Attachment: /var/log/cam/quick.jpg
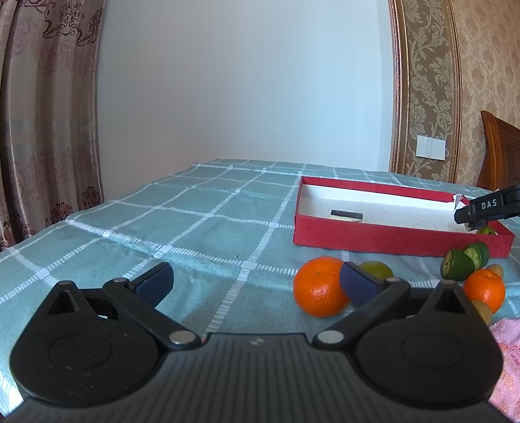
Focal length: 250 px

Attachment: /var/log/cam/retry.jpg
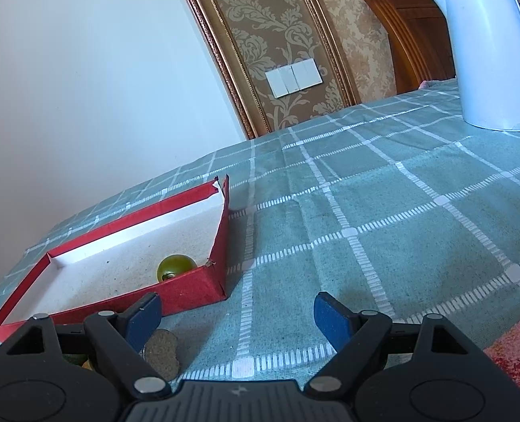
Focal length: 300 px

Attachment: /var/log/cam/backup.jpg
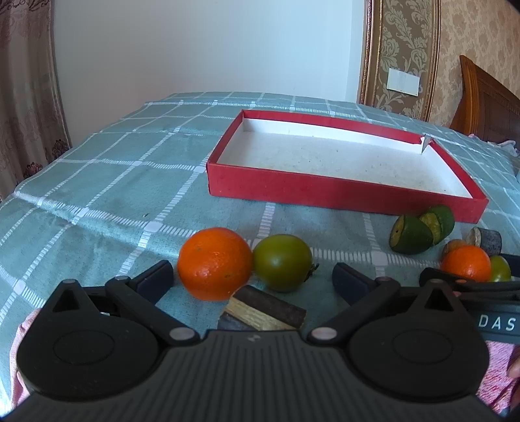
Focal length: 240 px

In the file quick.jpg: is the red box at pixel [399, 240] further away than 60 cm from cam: No
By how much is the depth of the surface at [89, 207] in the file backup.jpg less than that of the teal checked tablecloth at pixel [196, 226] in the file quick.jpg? 10.1 cm
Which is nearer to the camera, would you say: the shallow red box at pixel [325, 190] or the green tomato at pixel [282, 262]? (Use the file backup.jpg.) The green tomato
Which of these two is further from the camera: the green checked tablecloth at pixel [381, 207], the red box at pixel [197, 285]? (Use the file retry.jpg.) The green checked tablecloth
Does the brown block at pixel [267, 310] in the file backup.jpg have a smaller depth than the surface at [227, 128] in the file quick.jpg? Yes
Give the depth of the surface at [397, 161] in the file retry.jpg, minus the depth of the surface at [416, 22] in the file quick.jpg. -36.1 cm
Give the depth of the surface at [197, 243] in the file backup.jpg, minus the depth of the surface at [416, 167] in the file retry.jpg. -16.4 cm
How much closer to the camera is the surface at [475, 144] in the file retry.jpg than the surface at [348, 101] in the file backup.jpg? 55.3 cm
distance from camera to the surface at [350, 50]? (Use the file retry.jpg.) 94.0 cm
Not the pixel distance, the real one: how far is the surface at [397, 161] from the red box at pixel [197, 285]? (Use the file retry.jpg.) 26.3 cm
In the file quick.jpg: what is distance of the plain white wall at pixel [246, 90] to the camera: 87.4 cm
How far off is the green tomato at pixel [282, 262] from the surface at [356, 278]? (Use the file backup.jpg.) 4.2 cm
